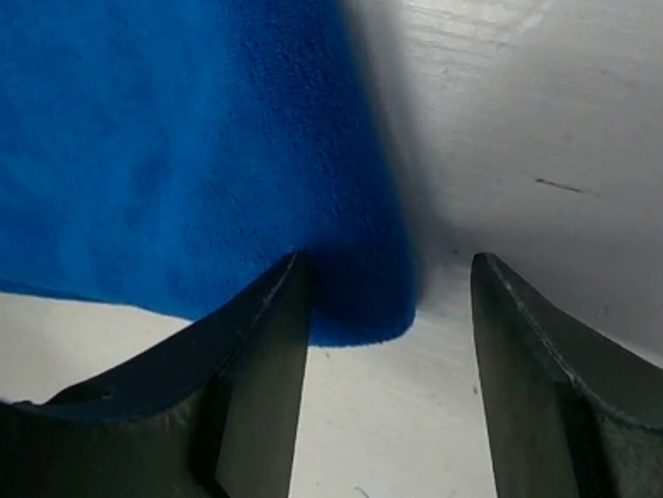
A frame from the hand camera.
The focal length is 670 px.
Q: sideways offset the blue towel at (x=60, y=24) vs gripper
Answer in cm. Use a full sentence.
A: The horizontal offset in the image from the tool tip to the blue towel at (x=60, y=24) is 8.3 cm to the left.
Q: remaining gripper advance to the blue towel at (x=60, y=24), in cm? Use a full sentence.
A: The fingertips would come level with the blue towel at (x=60, y=24) after a forward move of 5.6 cm.
